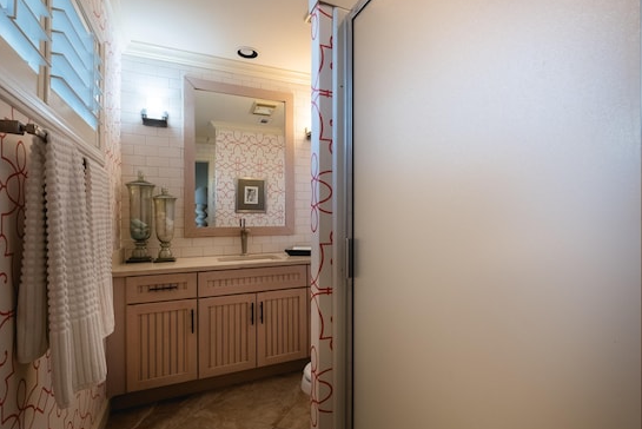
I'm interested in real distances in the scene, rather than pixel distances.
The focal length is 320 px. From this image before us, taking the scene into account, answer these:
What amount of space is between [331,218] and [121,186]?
1901mm

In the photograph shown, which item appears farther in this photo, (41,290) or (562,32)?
(41,290)

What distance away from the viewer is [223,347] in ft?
7.39

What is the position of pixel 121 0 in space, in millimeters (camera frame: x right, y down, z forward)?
(-1159, -1255, 1933)

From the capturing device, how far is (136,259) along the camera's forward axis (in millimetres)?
2329

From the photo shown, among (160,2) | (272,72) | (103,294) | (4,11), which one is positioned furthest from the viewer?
(272,72)

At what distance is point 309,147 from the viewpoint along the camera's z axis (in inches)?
117

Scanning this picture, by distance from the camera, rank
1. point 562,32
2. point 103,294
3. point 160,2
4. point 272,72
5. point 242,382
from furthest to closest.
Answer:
point 272,72 → point 242,382 → point 160,2 → point 103,294 → point 562,32

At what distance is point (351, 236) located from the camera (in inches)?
47.6

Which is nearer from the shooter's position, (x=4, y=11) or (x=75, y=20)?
(x=4, y=11)

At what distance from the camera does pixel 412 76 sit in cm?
88

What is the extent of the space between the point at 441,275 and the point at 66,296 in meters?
0.94

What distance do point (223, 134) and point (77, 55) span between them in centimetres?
145

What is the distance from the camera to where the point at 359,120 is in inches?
45.3

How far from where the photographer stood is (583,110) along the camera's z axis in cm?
49

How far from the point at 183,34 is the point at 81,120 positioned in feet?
4.07

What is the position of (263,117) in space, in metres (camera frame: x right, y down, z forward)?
(-0.50, -0.86, 2.84)

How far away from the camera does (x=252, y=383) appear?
7.80 ft

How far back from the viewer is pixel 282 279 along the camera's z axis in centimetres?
242

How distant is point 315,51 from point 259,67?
1655 millimetres

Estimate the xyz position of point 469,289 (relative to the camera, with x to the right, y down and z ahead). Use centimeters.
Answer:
(33, 17, 70)

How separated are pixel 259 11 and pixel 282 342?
2.25 m

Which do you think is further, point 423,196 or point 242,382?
point 242,382
